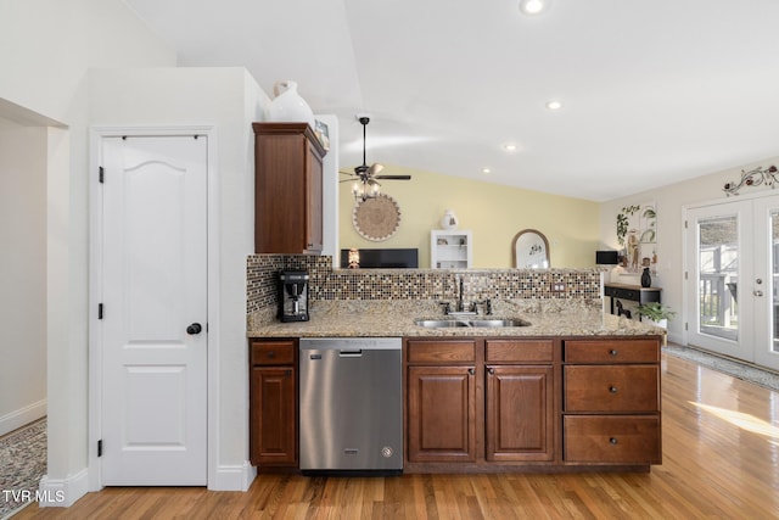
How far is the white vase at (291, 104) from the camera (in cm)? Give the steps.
Opposite edges: (266, 118), (315, 118)
Real size ≈ 28.9 cm
Size in the image = 315 - 266 = 49 px
Focal length ≈ 410 px
Distance from the camera = focal length * real size / size in the image = 410 * 28.9 / 49 = 241.8 cm
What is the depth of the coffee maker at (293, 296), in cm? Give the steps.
Opposite edges: (293, 269), (294, 322)
Real size ≈ 34.4 cm
Size in the image = sqrt((294 - 293)^2 + (322 - 269)^2) = 53 px
Distance from the camera = focal length * real size / size in the image = 410 * 34.4 / 53 = 266.1 cm
